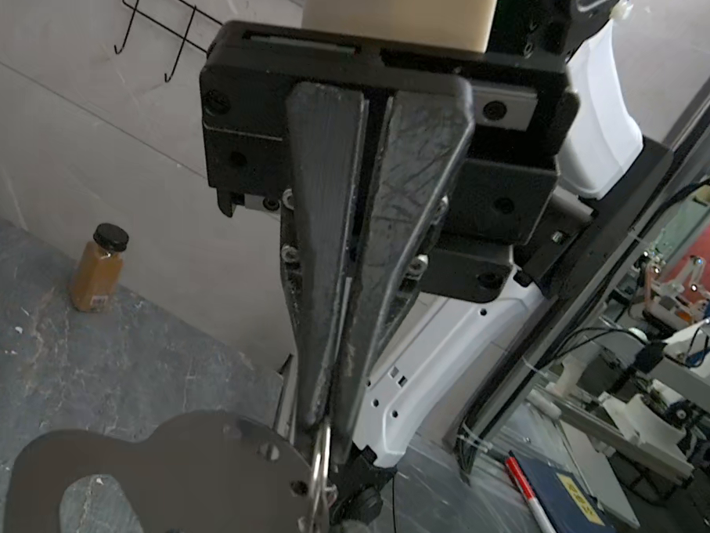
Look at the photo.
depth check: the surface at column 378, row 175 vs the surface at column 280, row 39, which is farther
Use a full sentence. Depth comparison of the surface at column 378, row 175 and the surface at column 280, row 39: the farther is the surface at column 280, row 39.
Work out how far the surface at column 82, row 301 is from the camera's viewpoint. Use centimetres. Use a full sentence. In this image, the depth of the surface at column 82, row 301 is roughly 63.1 centimeters.
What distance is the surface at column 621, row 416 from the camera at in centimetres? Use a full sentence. The surface at column 621, row 416 sits 132.0 centimeters from the camera.
